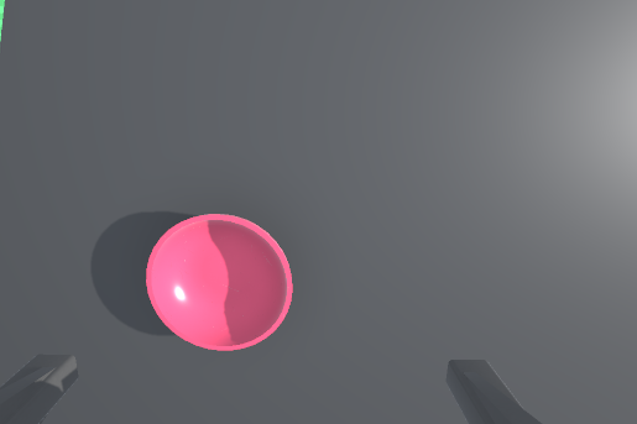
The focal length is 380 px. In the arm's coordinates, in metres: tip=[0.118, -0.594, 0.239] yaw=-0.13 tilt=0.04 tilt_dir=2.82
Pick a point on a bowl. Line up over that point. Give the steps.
Bowl: at (219, 282)
Spot straight below the gripper: (294, 226)
Offset right in the picture ~ -0.048 m
Offset up in the picture ~ -0.037 m
Picture right, in the arm's axes = (cos(yaw), sin(yaw)) = (cos(-0.13), sin(-0.13)) = (0.992, -0.130)
Picture up, in the arm's axes = (-sin(yaw), cos(yaw)) = (0.130, 0.992)
Move = offset right * picture right + offset up * picture up = -0.048 * (0.992, -0.130) + (-0.037) * (0.130, 0.992) = (-0.052, -0.030) m
Target = tip + move = (0.118, -0.594) + (-0.052, -0.030) = (0.066, -0.624) m
Distance to move = sqrt((-0.052)**2 + (-0.030)**2) = 0.060 m
Lined up before the move (within 0.02 m)? 0.060 >= 0.02, so no
